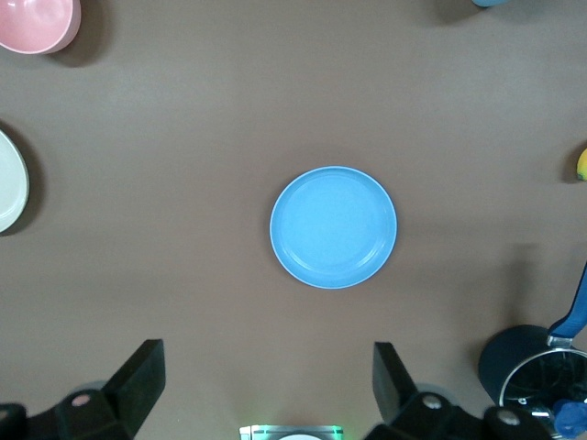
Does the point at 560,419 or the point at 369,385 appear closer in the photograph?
the point at 560,419

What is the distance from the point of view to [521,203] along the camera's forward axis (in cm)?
57.2

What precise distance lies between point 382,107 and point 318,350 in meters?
0.43

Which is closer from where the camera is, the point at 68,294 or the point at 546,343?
the point at 546,343

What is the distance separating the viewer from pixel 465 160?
1.829ft

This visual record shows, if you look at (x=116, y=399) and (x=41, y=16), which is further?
(x=41, y=16)

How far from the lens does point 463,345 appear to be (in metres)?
0.63

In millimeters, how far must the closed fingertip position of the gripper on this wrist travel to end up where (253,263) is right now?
439

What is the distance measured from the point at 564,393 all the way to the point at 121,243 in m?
0.75

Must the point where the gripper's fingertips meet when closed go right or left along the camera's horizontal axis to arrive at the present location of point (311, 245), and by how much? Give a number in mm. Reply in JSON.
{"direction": "right", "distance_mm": 36}

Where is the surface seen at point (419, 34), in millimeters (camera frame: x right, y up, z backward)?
(182, 275, -517)

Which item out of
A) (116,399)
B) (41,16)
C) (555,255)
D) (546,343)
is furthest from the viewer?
(555,255)

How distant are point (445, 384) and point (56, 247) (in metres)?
0.73

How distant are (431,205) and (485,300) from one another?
0.651ft

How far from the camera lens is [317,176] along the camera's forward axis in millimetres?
558

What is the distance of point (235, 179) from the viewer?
0.57 metres

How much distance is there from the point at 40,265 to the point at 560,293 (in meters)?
0.90

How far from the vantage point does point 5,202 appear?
1.857ft

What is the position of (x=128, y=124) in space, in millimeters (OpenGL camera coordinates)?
(-260, 152, -549)

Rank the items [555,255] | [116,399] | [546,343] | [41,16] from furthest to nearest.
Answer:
[555,255] > [546,343] > [41,16] > [116,399]

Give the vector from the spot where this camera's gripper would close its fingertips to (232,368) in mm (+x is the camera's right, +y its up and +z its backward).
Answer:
(-105, -208, -480)

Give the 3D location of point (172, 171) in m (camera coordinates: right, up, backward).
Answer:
(-0.196, 0.079, -0.565)

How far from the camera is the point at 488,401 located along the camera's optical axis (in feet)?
2.16

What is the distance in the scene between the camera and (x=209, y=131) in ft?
1.81

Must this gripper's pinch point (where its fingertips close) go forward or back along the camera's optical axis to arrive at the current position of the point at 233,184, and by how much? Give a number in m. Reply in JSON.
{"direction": "forward", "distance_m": 0.405}

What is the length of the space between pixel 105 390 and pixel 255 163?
47.0cm

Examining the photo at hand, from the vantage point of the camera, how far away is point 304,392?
2.149ft
